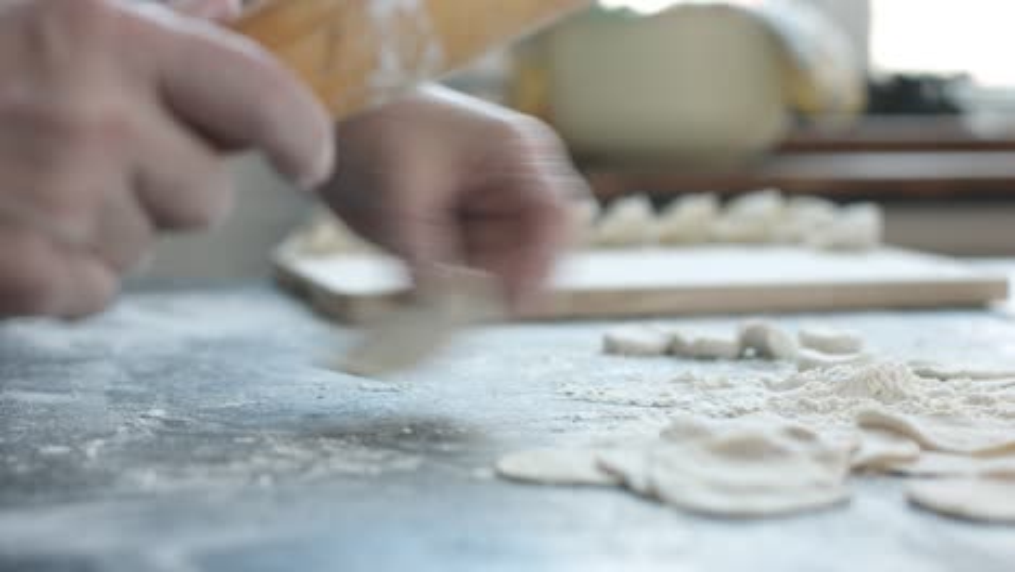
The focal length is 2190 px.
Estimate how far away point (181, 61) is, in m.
0.79
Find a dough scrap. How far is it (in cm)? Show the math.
Position in the image: (749, 471)
Opposite edges: (647, 469), (846, 471)
Size in pixels = sqrt((846 - 647)^2 + (471 - 469)^2) = 199 px
Physical size: about 7.5 cm
Depth = focal length * physical size / size in pixels = 2190 * 7.5 / 199 = 82.5 cm
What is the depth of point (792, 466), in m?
0.82
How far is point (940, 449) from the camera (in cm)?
86.3
